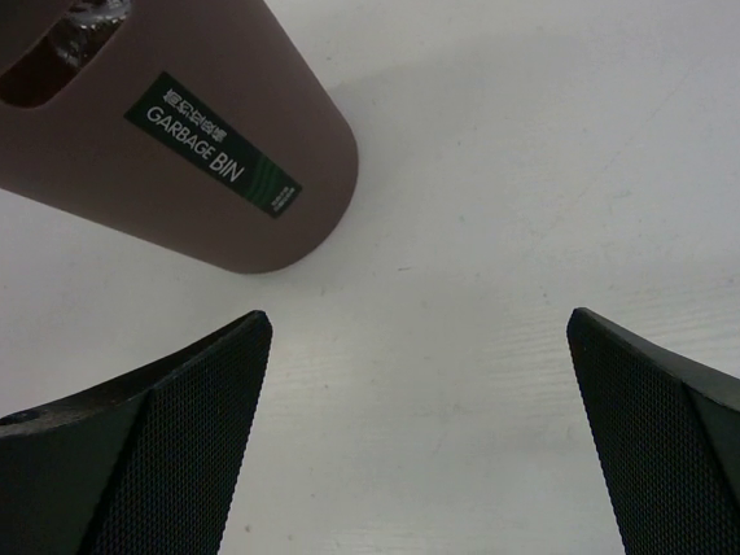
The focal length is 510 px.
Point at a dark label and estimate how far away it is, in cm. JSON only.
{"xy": [167, 113], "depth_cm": 22.9}
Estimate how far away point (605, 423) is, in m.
0.121
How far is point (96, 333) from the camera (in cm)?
42.4
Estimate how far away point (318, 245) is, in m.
0.372
